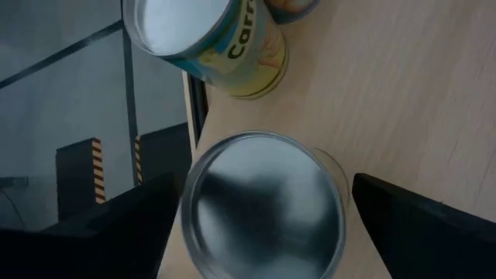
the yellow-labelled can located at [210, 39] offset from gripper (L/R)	2.9 cm left
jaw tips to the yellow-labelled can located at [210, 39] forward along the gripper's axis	3.3 cm
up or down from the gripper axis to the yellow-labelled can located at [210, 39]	up
